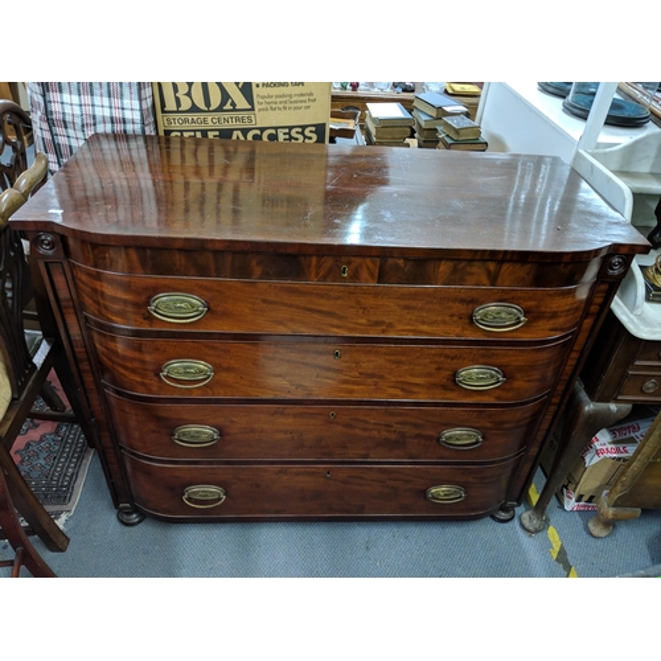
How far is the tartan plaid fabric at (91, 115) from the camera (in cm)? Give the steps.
Opposite edges: (31, 128), (155, 128)
Physical size ≈ 31.9 cm
Apparent size = 155 − 31 = 124 px
Focal length ≈ 530 px
Distance from the camera = focal length × physical size ÷ apparent size = 530 × 31.9 ÷ 124 = 136.3 cm
